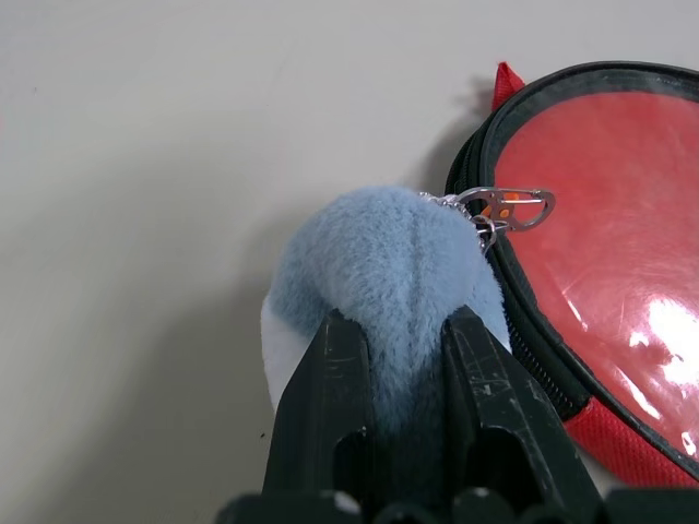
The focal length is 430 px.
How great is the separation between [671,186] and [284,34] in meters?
0.176

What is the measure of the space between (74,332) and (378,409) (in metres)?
0.111

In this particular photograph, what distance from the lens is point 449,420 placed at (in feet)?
0.232

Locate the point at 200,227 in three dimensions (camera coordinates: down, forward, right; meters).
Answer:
(-0.013, 0.153, -0.053)

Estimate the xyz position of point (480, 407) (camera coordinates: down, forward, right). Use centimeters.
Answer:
(2.1, 6.2, 1.9)

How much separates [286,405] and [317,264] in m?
0.034

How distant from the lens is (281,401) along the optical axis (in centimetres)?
6.8

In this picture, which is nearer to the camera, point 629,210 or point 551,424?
point 551,424

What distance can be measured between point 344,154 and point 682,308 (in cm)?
13.2

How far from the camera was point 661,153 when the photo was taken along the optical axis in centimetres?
17.5

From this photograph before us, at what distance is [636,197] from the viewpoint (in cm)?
16.5

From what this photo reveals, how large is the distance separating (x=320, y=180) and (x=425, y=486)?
0.119m

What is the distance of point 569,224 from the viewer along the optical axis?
0.510 feet

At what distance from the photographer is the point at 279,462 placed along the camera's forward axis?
0.195 feet

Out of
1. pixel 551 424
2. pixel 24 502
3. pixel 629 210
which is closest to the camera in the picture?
pixel 551 424

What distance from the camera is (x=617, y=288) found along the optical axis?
0.147 meters

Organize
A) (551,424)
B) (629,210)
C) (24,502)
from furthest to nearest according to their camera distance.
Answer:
(629,210) > (24,502) > (551,424)

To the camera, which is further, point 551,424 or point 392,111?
point 392,111

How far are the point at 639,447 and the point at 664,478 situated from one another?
0.011 meters

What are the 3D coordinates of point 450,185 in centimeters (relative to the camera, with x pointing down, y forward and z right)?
(-3.0, 16.3, 3.8)

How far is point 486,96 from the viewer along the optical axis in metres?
0.188

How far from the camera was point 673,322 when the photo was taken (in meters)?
0.143

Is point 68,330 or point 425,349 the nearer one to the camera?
point 425,349
